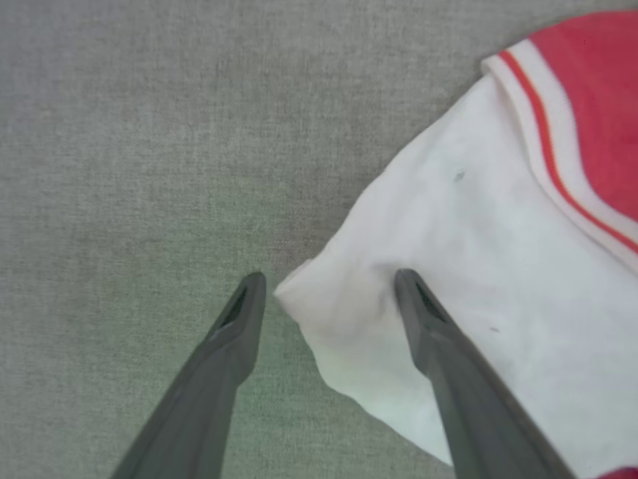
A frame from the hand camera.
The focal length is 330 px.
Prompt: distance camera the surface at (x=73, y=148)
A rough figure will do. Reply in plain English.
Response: About 133 mm from the camera.

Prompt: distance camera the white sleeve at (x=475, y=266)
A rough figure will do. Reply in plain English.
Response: About 110 mm from the camera.

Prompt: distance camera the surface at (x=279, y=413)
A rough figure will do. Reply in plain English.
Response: About 128 mm from the camera.

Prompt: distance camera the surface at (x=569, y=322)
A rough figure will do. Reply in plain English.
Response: About 111 mm from the camera.

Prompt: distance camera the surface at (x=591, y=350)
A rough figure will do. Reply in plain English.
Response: About 112 mm from the camera.

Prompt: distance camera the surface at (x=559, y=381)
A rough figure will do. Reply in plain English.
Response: About 113 mm from the camera.

